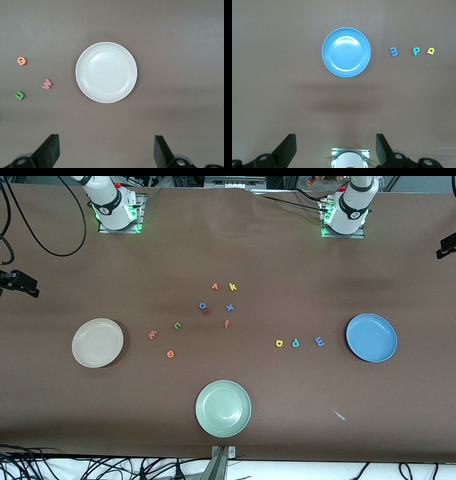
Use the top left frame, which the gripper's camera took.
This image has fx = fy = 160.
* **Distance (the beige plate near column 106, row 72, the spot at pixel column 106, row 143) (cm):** 26.1
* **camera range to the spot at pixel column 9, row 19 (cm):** 52.6
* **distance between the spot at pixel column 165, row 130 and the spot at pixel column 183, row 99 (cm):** 12.7
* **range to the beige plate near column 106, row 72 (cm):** 54.2
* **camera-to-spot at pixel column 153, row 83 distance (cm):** 54.7
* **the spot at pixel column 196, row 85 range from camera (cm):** 54.2
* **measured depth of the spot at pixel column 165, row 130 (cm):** 57.4
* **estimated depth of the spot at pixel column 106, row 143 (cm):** 59.1
